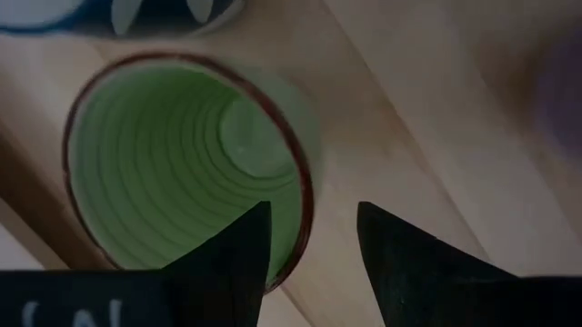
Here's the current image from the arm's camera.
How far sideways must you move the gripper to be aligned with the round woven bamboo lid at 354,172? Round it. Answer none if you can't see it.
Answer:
none
